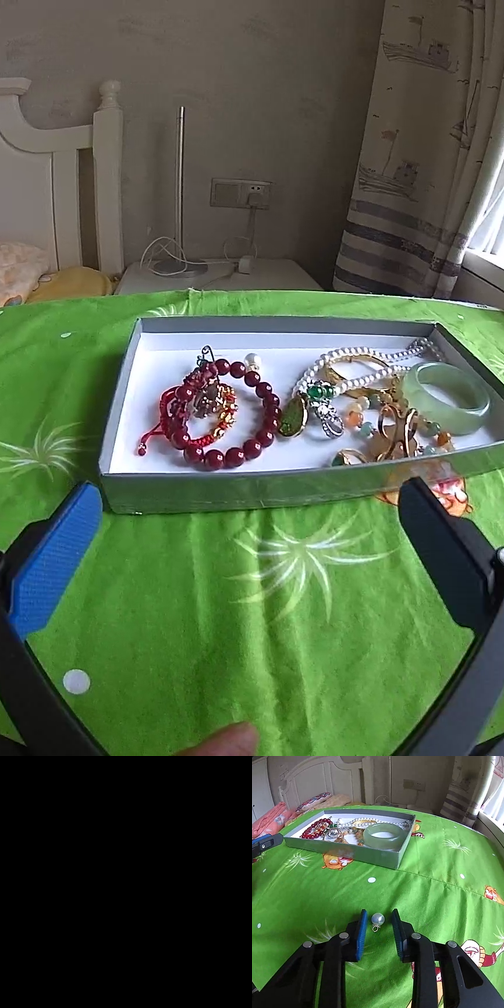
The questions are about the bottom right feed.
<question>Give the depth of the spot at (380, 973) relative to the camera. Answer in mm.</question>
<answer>About 91 mm.</answer>
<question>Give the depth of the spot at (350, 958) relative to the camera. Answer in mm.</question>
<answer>About 64 mm.</answer>
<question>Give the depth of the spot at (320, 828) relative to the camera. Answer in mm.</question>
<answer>About 264 mm.</answer>
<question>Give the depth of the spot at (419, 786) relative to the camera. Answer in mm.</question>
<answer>About 719 mm.</answer>
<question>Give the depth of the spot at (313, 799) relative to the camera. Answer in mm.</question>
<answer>About 749 mm.</answer>
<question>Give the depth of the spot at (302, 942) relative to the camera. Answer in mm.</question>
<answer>About 109 mm.</answer>
